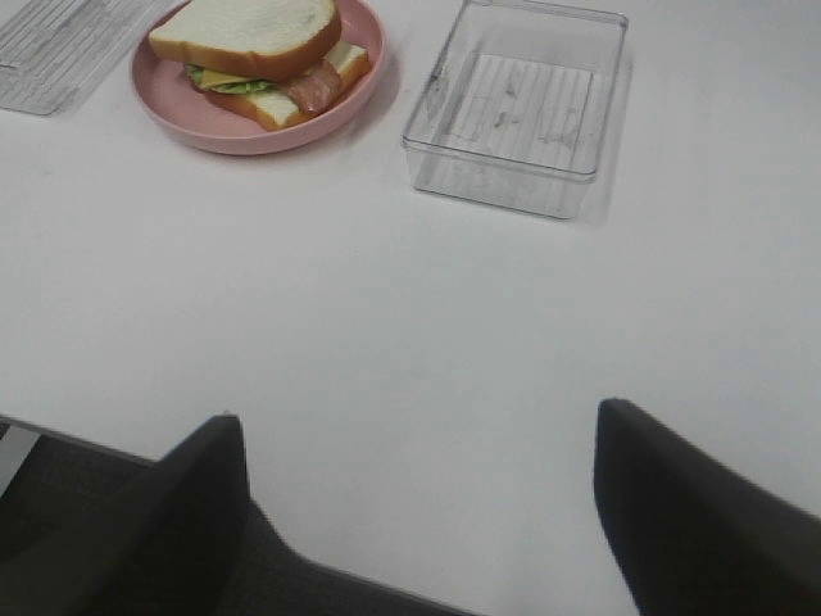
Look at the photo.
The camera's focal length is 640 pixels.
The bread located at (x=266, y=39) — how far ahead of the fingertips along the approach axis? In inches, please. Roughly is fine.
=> 16 in
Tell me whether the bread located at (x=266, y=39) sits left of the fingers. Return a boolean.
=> True
